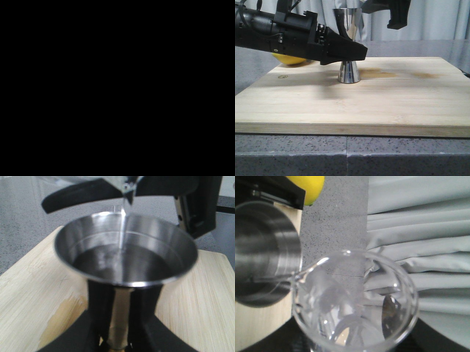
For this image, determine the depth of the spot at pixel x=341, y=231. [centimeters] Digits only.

42.4

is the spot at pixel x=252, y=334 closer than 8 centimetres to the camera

Nope

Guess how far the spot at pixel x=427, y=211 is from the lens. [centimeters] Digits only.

52.8

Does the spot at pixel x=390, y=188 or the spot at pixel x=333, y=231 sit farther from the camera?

spot at pixel x=390, y=188

